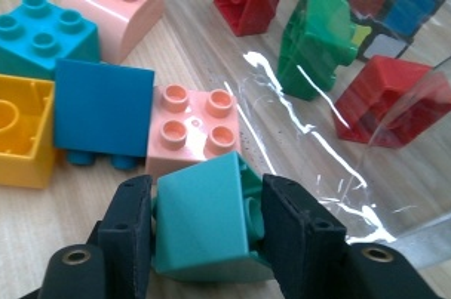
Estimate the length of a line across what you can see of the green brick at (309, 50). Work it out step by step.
Physical size ~ 3.3 cm
Edges: (281, 50), (358, 50)
Size in the image = 358 - 281 = 77 px
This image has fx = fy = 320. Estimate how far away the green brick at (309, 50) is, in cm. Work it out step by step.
Distance = focal length * physical size / size in the image = 320 * 3.3 / 77 = 13.7 cm
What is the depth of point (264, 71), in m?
0.16
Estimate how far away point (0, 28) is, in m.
0.12
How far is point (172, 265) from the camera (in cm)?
8.1
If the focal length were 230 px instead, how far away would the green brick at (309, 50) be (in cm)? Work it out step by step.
Distance = focal length * physical size / size in the image = 230 * 3.3 / 77 = 9.9 cm
